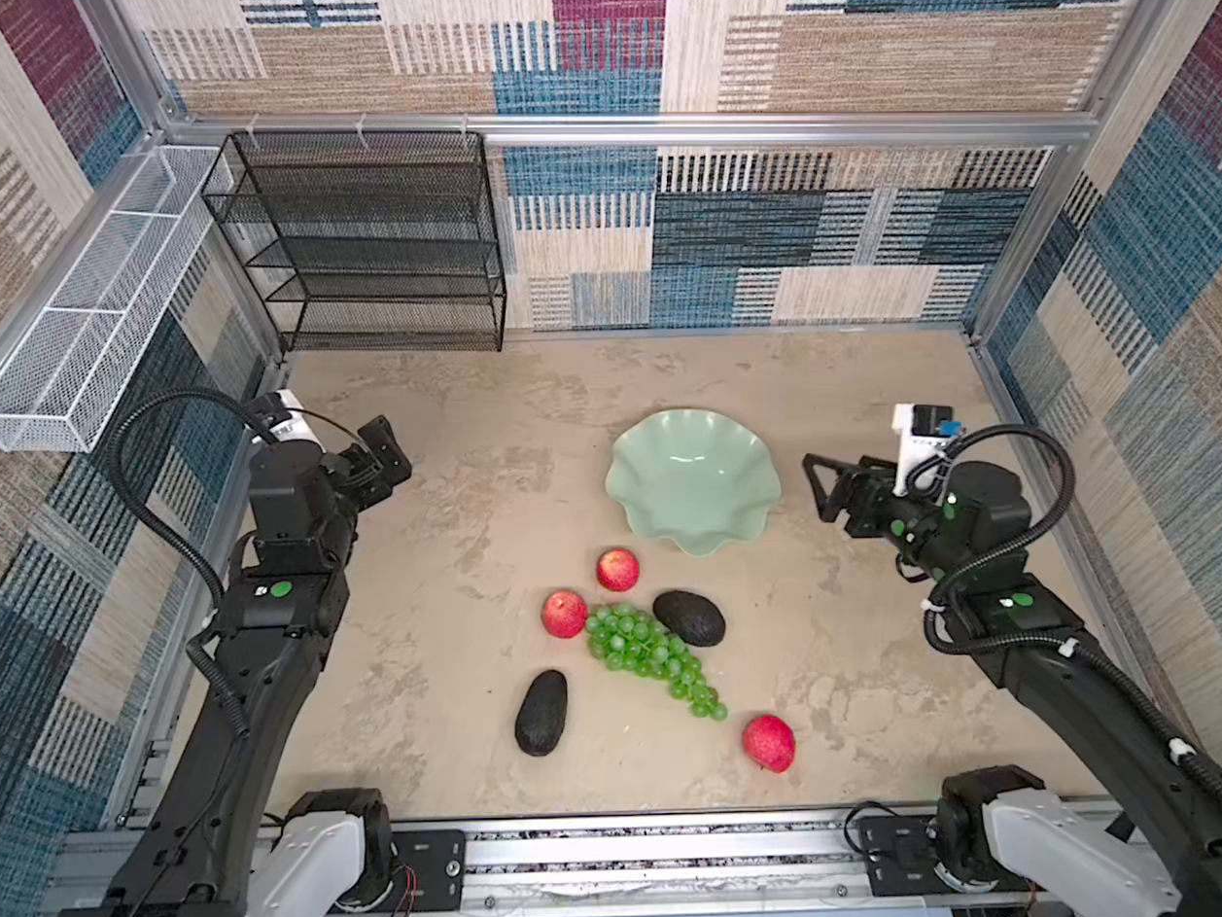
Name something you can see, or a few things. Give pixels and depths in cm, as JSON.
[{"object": "black wire mesh shelf", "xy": [339, 239], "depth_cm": 112.5}, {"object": "white wire mesh basket", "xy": [55, 392], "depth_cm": 71.4}]
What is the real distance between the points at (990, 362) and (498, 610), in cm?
91.4
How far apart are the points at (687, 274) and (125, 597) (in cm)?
89.2
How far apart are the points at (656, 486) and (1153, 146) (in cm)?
73.3
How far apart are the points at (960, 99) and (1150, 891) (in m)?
0.871
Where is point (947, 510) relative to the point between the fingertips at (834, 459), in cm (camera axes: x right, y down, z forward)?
4.0, 3.1, -18.2
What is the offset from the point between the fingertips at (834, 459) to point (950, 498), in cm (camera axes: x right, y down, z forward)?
4.0, 2.0, -18.8
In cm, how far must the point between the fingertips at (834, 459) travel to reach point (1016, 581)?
22.7
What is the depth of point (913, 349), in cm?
122.4
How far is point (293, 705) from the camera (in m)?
0.526
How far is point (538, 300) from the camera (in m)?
1.225
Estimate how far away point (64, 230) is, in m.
0.794
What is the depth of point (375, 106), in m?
0.956
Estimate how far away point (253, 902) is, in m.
0.506
